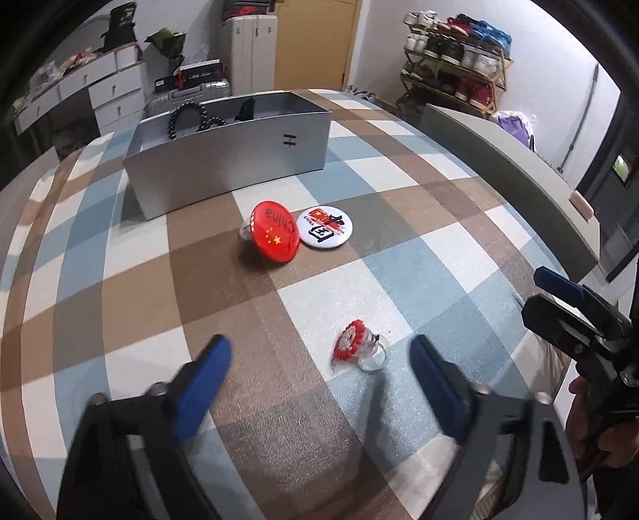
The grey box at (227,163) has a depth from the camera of 0.18 metres.
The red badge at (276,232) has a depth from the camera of 0.15 metres.
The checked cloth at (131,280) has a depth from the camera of 0.14 metres.
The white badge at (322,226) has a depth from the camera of 0.18 metres.
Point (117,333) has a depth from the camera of 0.12 metres.
